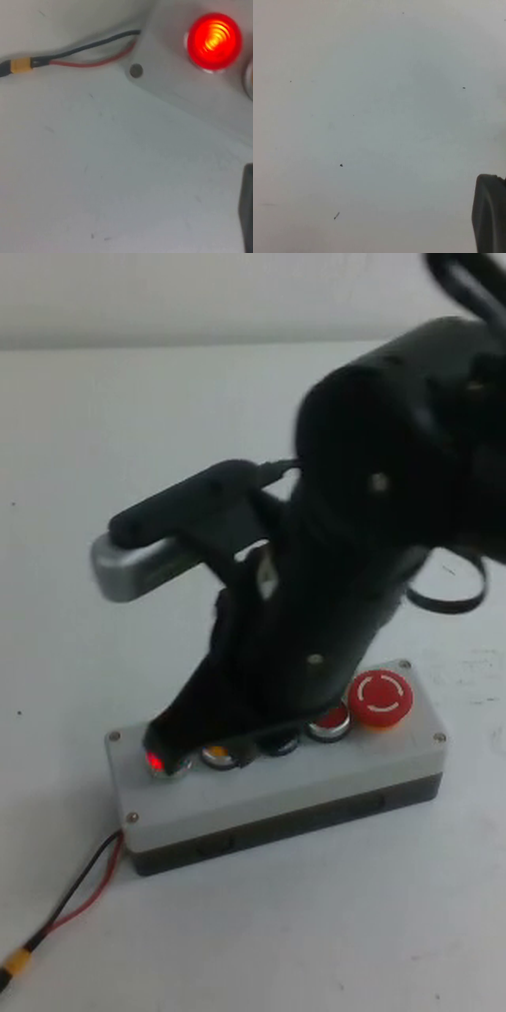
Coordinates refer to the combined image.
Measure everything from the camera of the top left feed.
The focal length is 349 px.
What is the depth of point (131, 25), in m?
0.260
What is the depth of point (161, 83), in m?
0.197
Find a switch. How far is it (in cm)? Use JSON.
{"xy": [215, 41], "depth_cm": 17.9}
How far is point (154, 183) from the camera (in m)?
0.269
